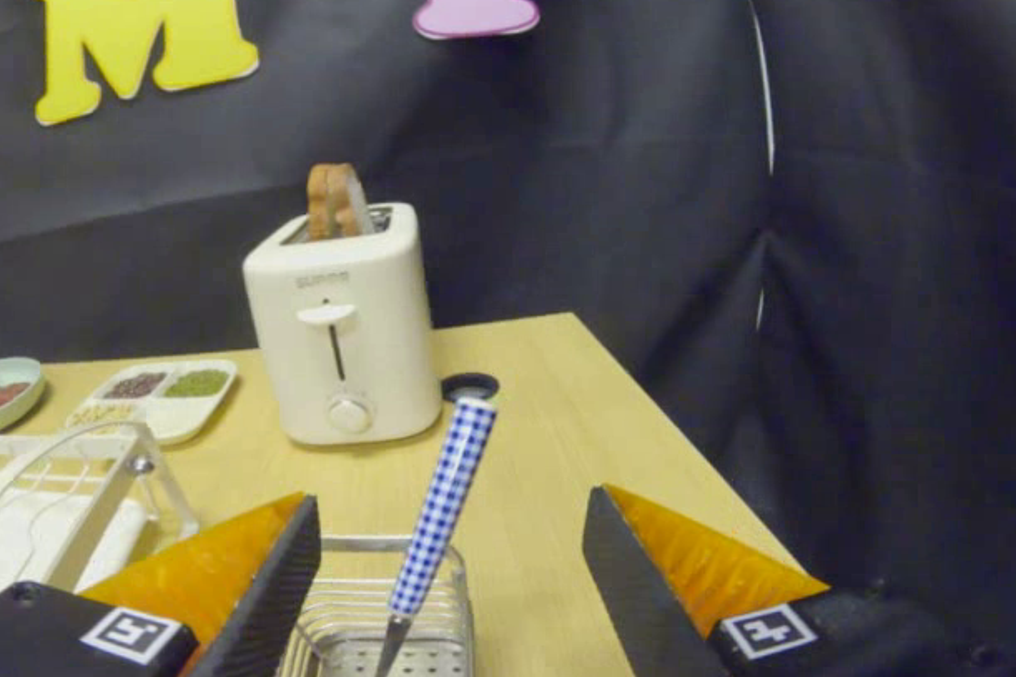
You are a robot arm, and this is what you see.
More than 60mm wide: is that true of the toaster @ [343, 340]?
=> Yes.
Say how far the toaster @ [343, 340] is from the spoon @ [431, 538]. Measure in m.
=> 0.227m.
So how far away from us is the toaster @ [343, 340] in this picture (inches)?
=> 13.7in.
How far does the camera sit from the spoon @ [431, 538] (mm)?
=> 137mm.
